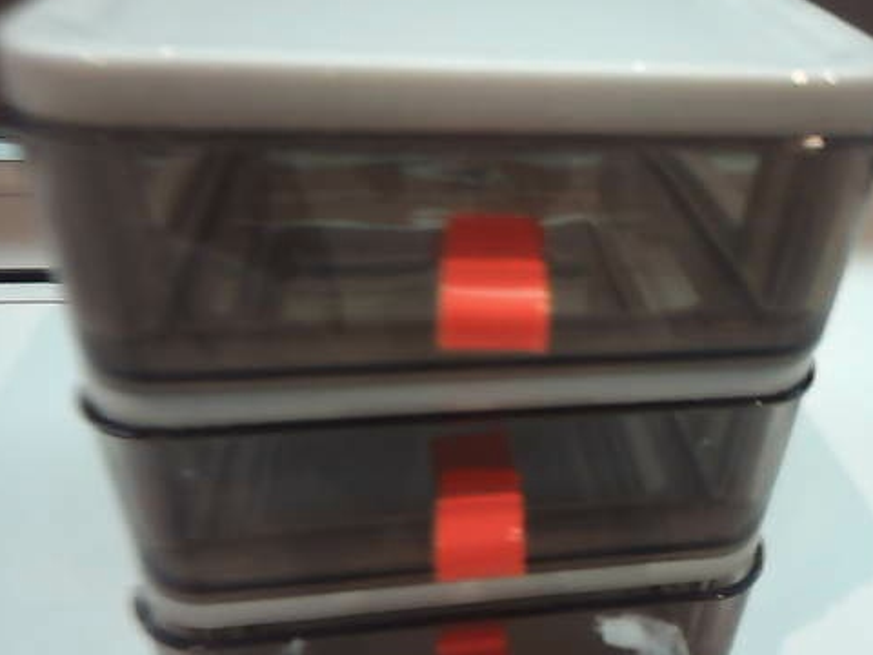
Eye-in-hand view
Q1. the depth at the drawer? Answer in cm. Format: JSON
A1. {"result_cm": 12.1}

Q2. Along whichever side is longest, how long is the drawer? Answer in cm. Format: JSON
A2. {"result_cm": 12.4}

